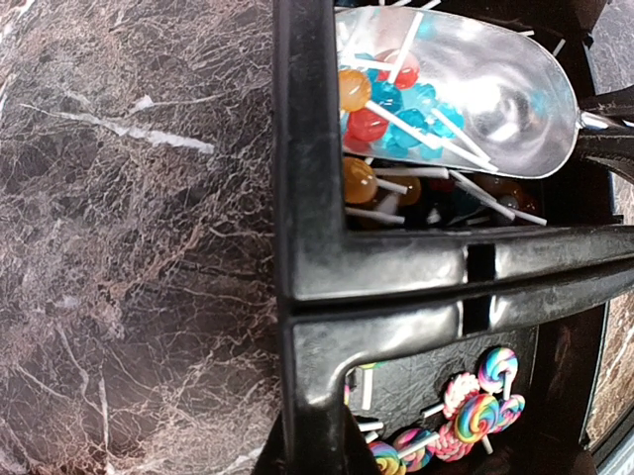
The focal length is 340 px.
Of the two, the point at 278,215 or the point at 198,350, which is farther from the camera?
the point at 198,350

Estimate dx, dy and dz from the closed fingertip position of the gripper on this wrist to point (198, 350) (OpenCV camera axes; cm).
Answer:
(-5.1, -0.4, 4.8)

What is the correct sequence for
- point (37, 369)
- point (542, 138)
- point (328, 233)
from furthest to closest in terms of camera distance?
point (37, 369)
point (542, 138)
point (328, 233)

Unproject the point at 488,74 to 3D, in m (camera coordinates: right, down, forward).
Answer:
(0.072, -0.066, 0.112)

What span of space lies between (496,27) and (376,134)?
67 millimetres

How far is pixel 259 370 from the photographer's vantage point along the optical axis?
143 millimetres

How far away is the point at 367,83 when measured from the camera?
0.322 ft

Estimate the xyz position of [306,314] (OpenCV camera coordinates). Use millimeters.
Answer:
(0, 11, 49)

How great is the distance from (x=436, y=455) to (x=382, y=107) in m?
0.160

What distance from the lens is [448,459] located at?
0.138m

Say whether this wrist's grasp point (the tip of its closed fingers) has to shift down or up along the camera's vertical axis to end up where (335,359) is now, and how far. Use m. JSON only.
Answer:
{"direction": "up", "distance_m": 0.036}

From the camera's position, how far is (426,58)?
0.111m

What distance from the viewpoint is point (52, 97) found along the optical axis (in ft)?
0.418

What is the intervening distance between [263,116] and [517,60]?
0.360 ft

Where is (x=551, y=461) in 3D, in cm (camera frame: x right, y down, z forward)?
(13.5, 12.4, 12.6)

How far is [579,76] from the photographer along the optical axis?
0.123m

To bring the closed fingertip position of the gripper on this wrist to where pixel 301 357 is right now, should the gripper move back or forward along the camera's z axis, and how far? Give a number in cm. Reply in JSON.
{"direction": "back", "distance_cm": 4.4}

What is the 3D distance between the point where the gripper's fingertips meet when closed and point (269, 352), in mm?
55

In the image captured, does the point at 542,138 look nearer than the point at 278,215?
No

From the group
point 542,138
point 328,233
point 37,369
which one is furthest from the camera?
point 37,369

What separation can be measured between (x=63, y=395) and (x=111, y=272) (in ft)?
0.253

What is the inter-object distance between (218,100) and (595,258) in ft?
0.487

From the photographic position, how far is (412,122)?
11.2cm

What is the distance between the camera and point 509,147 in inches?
4.51

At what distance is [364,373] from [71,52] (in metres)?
0.208

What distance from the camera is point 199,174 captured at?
138 mm

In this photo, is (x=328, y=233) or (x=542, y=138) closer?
(x=328, y=233)
